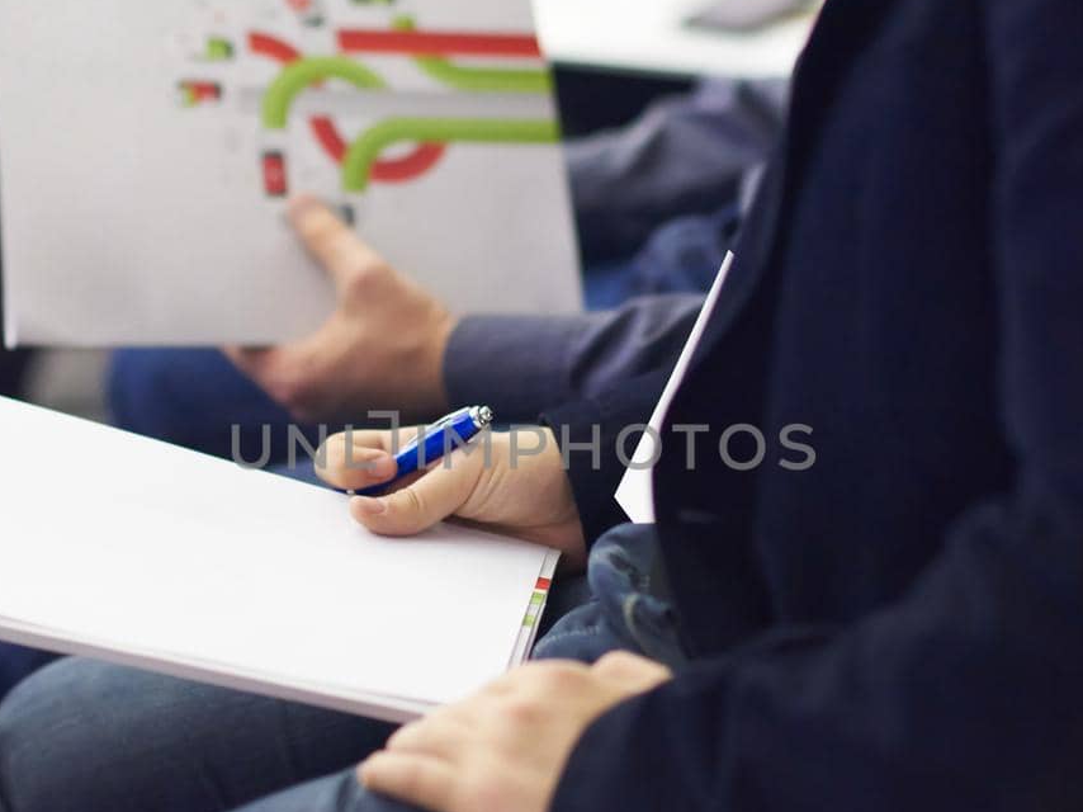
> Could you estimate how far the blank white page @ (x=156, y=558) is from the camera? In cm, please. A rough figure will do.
103
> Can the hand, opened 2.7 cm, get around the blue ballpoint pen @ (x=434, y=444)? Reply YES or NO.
YES
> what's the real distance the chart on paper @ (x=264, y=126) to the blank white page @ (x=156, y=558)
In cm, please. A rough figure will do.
26
